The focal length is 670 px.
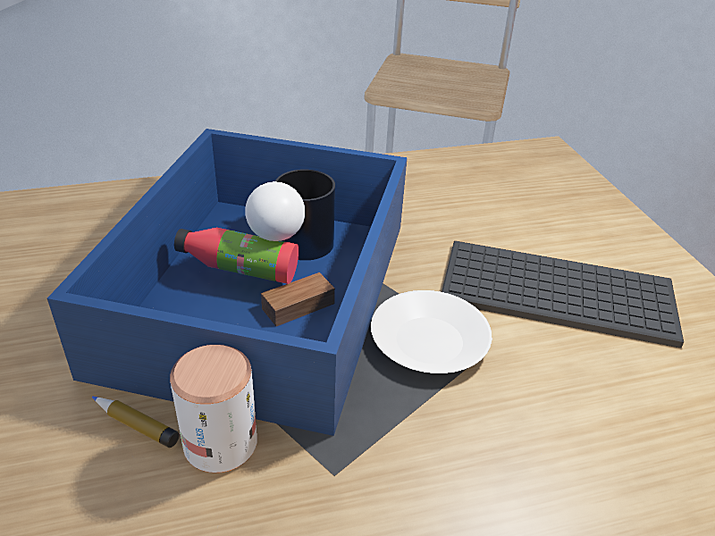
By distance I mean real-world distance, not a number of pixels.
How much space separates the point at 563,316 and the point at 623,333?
75 millimetres

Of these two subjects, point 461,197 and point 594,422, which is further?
point 461,197

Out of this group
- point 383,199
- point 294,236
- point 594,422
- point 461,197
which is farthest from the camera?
point 461,197

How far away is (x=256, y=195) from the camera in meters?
0.801

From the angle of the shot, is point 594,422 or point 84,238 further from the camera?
point 84,238

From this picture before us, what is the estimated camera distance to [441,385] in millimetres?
758

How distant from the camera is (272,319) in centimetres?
82.3

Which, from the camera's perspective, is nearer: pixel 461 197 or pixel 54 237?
pixel 54 237

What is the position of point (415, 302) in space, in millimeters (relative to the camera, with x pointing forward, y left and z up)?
(848, -73, -44)

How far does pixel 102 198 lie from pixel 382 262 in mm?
478

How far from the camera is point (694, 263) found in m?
0.966

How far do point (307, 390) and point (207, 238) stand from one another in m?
0.269

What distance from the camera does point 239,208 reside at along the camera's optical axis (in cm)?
102.6

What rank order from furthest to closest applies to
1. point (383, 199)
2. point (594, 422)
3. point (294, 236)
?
point (294, 236)
point (383, 199)
point (594, 422)

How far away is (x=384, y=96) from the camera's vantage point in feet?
6.922

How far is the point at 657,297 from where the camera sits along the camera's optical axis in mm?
874

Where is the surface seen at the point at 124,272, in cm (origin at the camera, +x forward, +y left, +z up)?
(78.8, 27.6, -0.5)

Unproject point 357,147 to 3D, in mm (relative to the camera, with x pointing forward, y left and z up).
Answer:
(2806, 2, 507)

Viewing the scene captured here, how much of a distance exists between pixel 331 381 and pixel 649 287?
19.24 inches

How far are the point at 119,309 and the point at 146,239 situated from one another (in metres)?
0.185

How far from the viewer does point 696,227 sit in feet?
7.948

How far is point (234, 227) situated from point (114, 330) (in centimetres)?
34.1

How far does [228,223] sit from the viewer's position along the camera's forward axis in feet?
3.256
